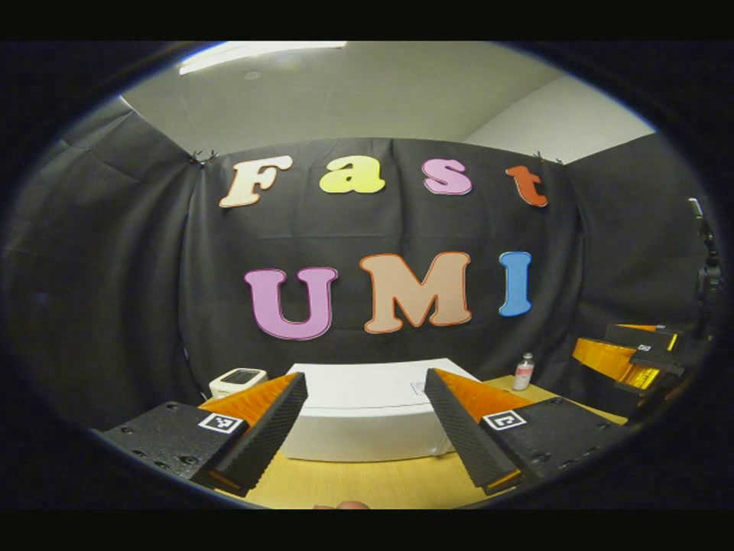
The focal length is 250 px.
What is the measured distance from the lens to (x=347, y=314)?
715 millimetres

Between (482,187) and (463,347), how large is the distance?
2.028 ft

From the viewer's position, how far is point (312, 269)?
0.702 metres

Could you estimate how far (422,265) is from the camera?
2.392ft

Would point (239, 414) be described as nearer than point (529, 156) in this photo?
Yes

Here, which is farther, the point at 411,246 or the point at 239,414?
the point at 411,246

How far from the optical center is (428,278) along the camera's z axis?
71.5 cm

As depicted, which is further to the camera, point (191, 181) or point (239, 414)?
point (191, 181)

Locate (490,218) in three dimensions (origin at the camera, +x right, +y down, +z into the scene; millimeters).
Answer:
(413, -219, 723)

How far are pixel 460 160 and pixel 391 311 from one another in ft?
2.112

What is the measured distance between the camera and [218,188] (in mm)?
704

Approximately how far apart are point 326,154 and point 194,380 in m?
1.052

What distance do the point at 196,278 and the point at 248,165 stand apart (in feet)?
1.583

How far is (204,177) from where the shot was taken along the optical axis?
0.704 meters

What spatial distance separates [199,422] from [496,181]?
95.9 cm

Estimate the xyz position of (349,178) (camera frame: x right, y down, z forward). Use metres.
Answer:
(-0.055, -0.348, 0.714)

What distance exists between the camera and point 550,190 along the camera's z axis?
2.261ft

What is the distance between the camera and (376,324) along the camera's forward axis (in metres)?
0.714

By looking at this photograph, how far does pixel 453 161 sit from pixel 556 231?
47.2 cm

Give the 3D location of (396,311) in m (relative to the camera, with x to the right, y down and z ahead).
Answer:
(0.088, 0.122, 0.712)

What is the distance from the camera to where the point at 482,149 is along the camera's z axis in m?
0.743
